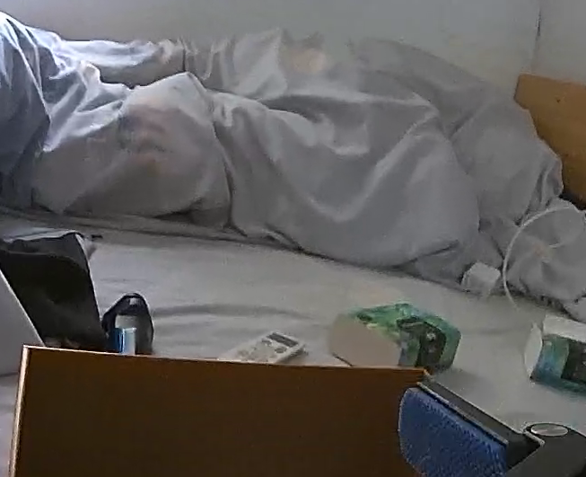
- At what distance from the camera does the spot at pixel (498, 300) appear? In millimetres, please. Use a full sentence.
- Seen from the camera, the spot at pixel (498, 300) lies at a depth of 1011 millimetres.
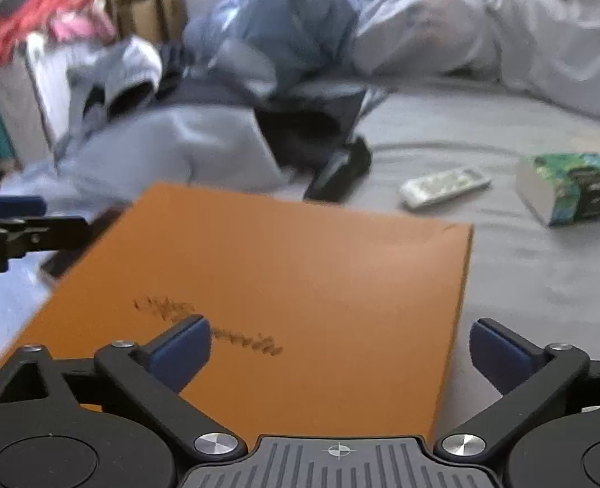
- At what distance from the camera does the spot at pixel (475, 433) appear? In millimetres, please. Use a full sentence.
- Seen from the camera, the spot at pixel (475, 433) lies at a depth of 60 millimetres.
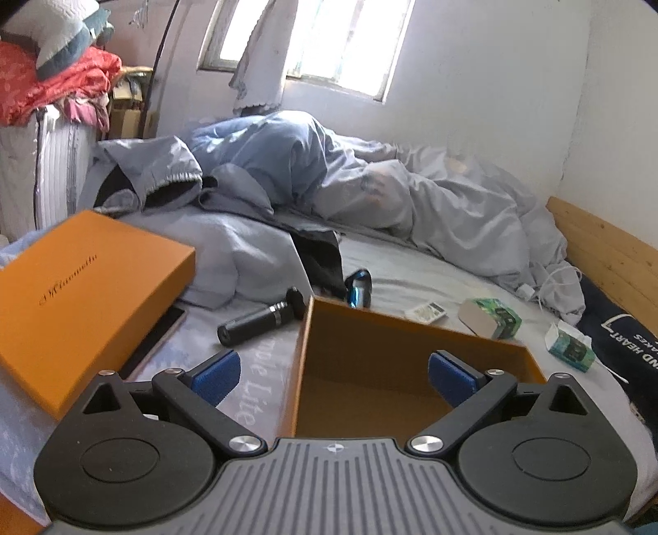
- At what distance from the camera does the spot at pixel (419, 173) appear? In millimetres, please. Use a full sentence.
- Seen from the camera, the spot at pixel (419, 173) lies at a depth of 1076 millimetres.
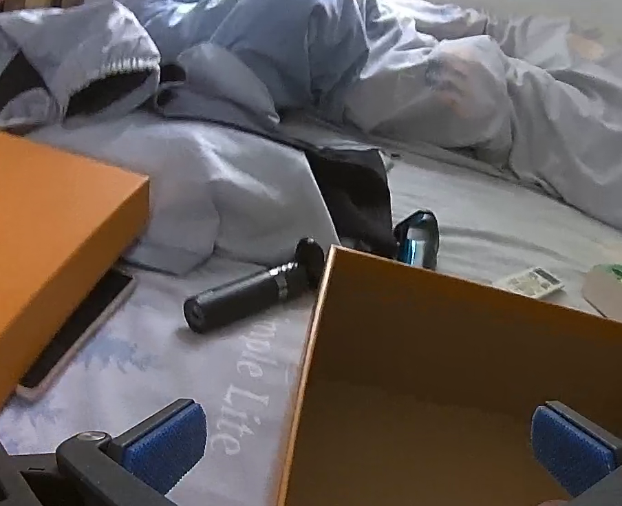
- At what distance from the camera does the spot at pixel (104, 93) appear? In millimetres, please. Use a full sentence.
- Seen from the camera, the spot at pixel (104, 93) lies at a depth of 488 millimetres.
